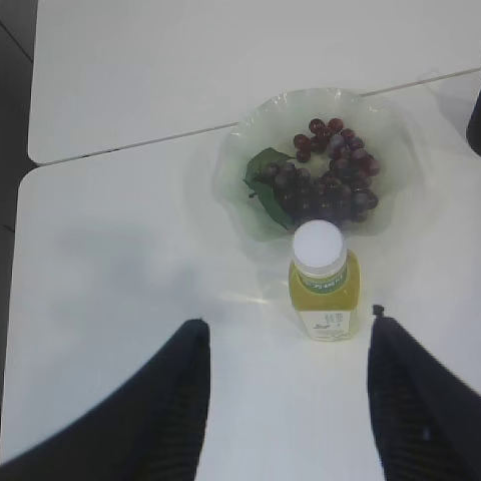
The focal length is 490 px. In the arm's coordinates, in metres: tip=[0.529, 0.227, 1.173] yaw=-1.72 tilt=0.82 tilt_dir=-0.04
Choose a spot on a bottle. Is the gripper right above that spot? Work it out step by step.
Bottle: at (324, 270)
Where the gripper would land: (332, 435)
Offset right in the picture ≈ 0.003 m
Offset up in the picture ≈ 0.101 m
Picture right, in the arm's axes = (cos(yaw), sin(yaw)) = (cos(-1.72), sin(-1.72)) = (-0.149, -0.989)
Picture up, in the arm's axes = (-sin(yaw), cos(yaw)) = (0.989, -0.149)
Move = offset right × picture right + offset up × picture up = 0.003 × (-0.149, -0.989) + 0.101 × (0.989, -0.149) = (0.099, -0.018) m
New position = tip + move = (0.529, 0.227) + (0.099, -0.018) = (0.628, 0.209) m
Distance to move = √(0.099² + (-0.018)²) = 0.101 m
Lined up (within 0.02 m)? 0.101 ≥ 0.02, so no
